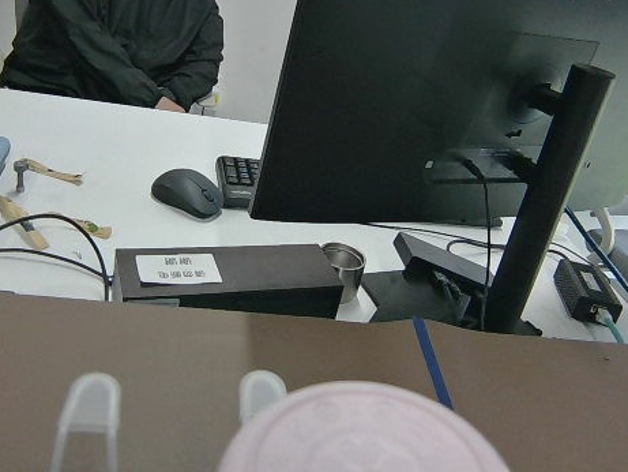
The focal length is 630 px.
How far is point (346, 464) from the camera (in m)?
0.134
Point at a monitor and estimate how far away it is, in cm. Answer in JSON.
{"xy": [443, 7], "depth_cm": 54.9}
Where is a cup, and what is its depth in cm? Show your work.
Position in the image: (349, 261)
Endpoints: (339, 243), (356, 290)
Size in pixels = sqrt((356 - 339)^2 + (290 - 243)^2) = 50 px
True size ≈ 6.1 cm
Distance = focal length * true size / size in pixels = 630 * 6.1 / 50 = 76.9 cm
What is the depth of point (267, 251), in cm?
69.3
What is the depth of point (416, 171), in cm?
63.9
